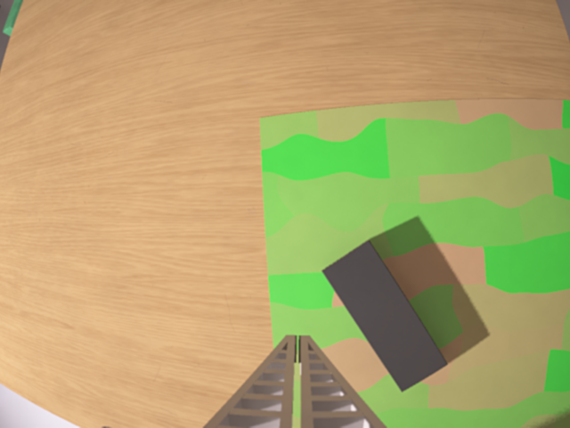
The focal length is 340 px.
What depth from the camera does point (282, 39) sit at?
312mm

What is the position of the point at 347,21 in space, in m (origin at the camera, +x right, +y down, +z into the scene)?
(0.060, -0.190, 0.297)

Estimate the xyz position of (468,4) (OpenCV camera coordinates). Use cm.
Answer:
(18.5, -21.5, 26.8)

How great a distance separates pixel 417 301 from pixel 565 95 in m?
0.25

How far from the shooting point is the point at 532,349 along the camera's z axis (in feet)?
0.79

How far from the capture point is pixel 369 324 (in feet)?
0.84

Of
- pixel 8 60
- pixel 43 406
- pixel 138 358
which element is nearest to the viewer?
pixel 138 358

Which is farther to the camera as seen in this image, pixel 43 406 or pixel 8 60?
pixel 8 60

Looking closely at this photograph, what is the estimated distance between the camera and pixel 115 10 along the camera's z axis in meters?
0.37

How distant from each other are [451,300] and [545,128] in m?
0.18

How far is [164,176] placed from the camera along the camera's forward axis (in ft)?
1.09

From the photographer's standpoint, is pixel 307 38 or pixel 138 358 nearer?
pixel 307 38

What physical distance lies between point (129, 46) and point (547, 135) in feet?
1.55

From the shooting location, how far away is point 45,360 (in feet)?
1.23

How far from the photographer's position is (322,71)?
0.985 feet

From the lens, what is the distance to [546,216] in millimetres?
244

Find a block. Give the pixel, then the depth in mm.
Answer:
(385, 316), 253 mm

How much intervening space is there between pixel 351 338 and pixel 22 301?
1.511 ft
